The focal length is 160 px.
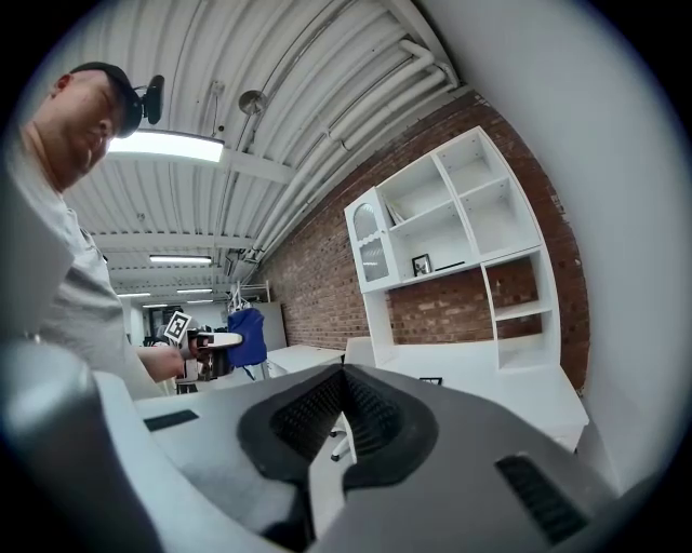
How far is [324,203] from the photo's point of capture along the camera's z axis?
189.1cm

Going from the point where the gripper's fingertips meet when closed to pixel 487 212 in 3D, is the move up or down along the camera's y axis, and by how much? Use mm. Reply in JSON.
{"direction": "up", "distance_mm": 437}

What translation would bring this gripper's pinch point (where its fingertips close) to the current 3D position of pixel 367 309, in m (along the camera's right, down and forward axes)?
(0.147, 0.127, 0.957)

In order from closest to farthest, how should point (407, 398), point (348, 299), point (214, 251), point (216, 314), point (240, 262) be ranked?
point (407, 398)
point (348, 299)
point (214, 251)
point (240, 262)
point (216, 314)

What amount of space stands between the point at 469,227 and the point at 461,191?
371 mm

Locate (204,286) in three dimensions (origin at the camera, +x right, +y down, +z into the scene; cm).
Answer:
(-390.8, 12.2, 370.8)

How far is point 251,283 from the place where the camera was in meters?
4.21

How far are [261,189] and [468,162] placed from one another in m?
2.32

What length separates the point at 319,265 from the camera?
1.95 m

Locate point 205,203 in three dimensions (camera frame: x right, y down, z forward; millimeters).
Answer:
(-2027, -1144, 1802)

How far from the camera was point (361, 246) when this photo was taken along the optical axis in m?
1.07

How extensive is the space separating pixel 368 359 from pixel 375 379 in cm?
131.1

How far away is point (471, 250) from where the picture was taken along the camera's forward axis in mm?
617

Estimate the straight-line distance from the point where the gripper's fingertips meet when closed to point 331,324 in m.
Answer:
1.75

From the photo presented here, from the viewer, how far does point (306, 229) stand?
2173mm

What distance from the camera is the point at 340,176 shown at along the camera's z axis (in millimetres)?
1615

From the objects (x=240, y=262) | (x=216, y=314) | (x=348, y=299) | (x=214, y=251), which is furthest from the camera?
(x=216, y=314)

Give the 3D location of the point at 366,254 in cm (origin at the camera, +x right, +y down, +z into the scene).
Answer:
(13.2, -18.3, 105.3)

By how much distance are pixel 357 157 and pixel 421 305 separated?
146.6 centimetres

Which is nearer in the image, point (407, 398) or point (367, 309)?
point (407, 398)

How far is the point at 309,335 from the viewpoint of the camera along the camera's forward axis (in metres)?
2.10

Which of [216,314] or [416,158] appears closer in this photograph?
[416,158]

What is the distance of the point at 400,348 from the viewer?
43.91 inches

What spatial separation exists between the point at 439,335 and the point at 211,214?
332.9 centimetres

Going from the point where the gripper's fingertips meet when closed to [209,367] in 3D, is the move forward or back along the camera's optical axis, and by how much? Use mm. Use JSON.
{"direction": "forward", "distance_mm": 162}

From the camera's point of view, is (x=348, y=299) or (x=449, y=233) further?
(x=348, y=299)

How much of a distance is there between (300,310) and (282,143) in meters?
2.11
